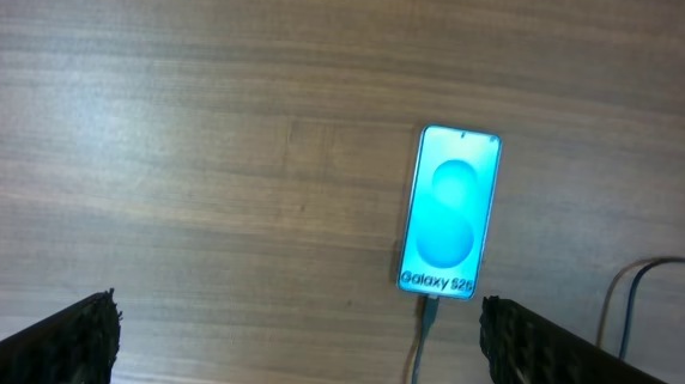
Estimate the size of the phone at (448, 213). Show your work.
Actual size ≈ 14.4 cm
Edge pixels: (434, 294), (463, 130)
Size in pixels = √((463 - 434)² + (294 - 130)²) = 167 px
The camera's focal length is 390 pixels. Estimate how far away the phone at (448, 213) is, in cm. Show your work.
Depth = focal length × actual size / size in pixels = 390 × 14.4 / 167 = 33.6 cm
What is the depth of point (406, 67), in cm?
33.6
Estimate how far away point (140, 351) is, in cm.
33.8
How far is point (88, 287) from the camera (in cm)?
33.3
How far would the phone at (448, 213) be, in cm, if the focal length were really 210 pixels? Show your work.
Depth = focal length × actual size / size in pixels = 210 × 14.4 / 167 = 18.1 cm
